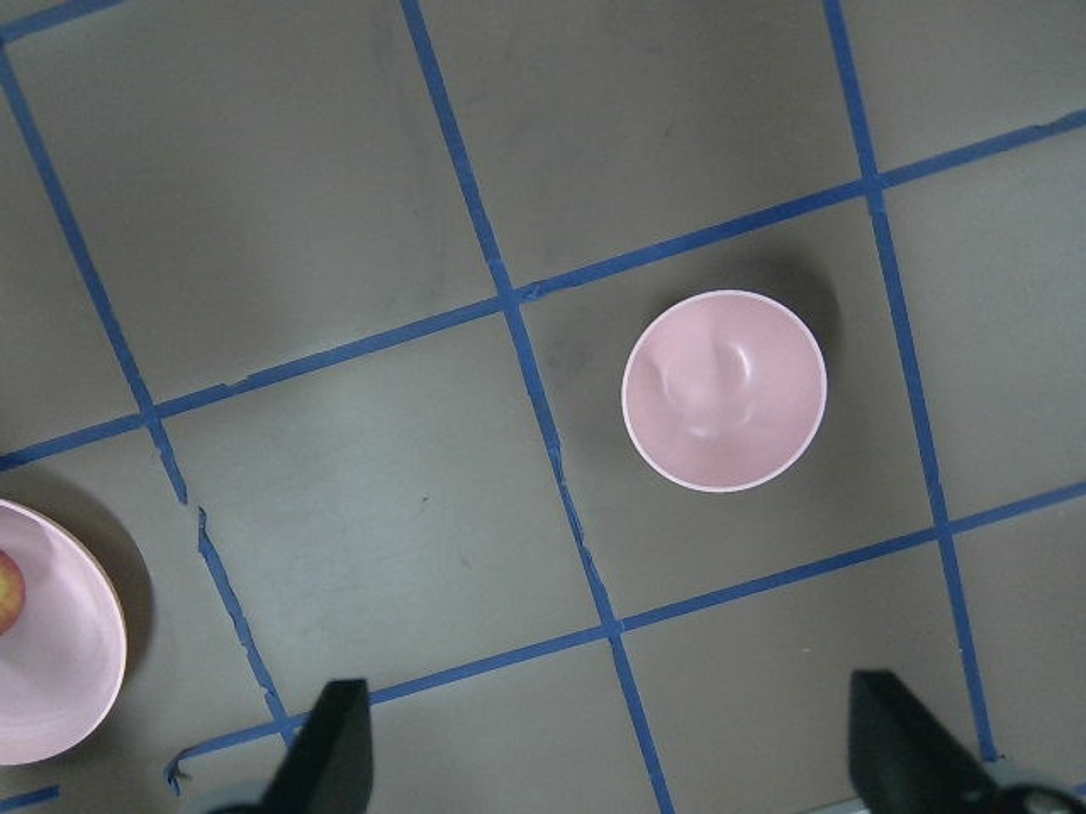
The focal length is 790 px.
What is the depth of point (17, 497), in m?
0.523
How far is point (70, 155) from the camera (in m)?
0.476
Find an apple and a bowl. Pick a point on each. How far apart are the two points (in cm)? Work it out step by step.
Apple: pixel (12, 585), depth ≈ 51.2 cm
Bowl: pixel (725, 372), depth ≈ 50.8 cm
Gap in the image plane ≈ 48.4 cm
Depth gap = 51.2 - 50.8 = 0.4 cm
Total distance = √(gap in the image plane² + depth gap²) = √(48.4² + 0.4²) = 48.4 cm
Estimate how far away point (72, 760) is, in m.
0.568
